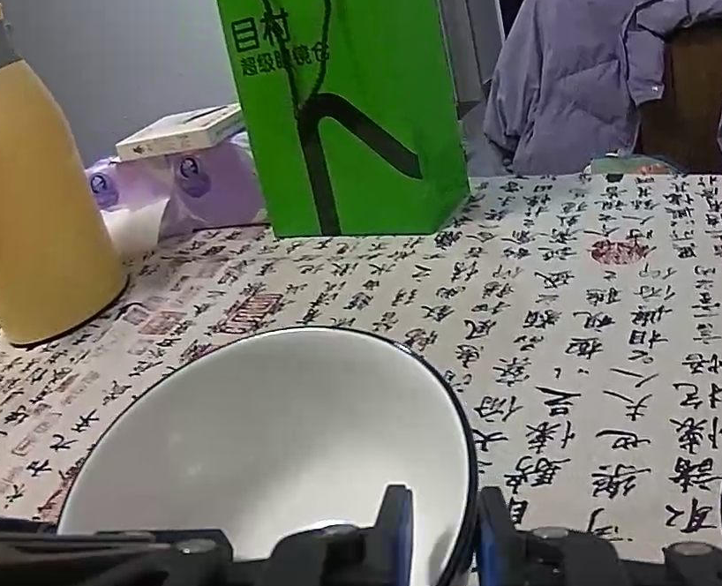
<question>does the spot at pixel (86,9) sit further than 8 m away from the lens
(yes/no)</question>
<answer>No.</answer>
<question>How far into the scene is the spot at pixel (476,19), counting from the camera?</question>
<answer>Around 4.136 m.</answer>
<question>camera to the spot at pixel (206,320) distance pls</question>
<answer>Around 0.517 m.</answer>
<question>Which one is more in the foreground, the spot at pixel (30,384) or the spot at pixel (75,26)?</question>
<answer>The spot at pixel (30,384).</answer>
